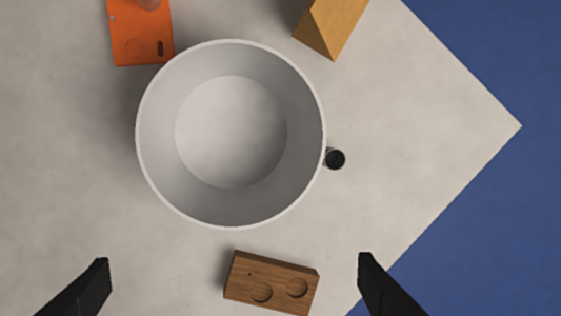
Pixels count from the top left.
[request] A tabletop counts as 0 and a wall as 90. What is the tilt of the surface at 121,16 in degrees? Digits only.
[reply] 1
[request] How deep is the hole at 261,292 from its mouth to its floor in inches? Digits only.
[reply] 0.3
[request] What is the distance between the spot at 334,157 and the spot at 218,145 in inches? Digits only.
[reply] 7.2
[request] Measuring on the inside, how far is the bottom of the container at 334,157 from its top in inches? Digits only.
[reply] 1.6
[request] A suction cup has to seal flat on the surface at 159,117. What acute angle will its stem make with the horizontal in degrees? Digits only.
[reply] 12
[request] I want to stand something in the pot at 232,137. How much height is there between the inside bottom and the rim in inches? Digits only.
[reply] 5.2
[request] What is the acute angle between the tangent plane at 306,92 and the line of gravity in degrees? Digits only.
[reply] 8
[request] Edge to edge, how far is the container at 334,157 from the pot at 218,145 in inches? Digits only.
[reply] 1.4
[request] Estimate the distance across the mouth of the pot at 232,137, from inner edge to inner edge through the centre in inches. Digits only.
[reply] 8.8
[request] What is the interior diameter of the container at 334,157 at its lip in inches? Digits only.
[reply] 1.2
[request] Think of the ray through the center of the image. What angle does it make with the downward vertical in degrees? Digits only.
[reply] 9
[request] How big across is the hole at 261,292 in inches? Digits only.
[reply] 1.4
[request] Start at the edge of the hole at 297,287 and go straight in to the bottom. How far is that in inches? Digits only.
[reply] 0.4
